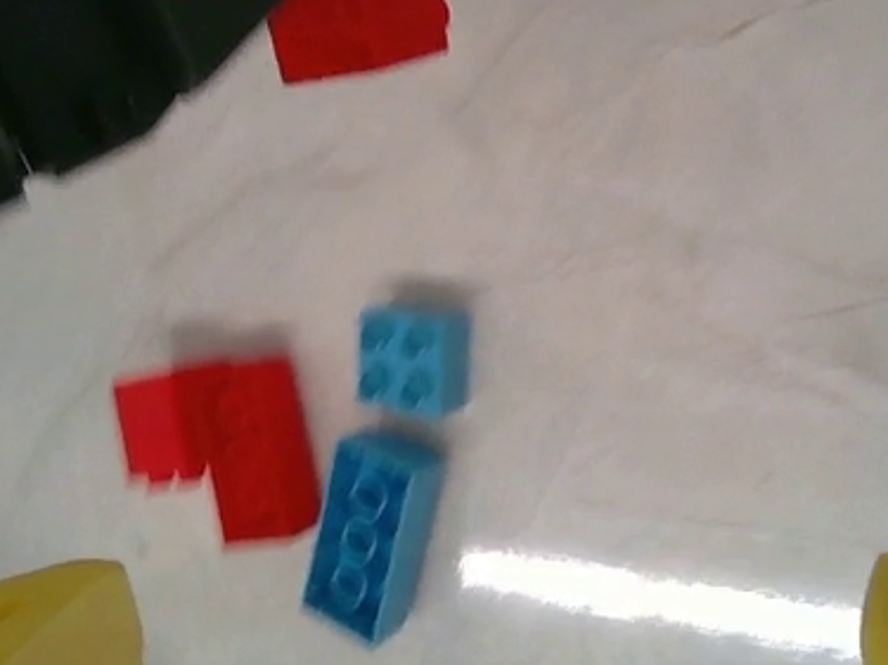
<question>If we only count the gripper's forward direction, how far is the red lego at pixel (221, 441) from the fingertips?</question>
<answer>~7.9 in</answer>
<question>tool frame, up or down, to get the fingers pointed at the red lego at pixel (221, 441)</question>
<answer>Down</answer>
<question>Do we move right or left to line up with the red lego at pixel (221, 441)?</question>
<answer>Left</answer>
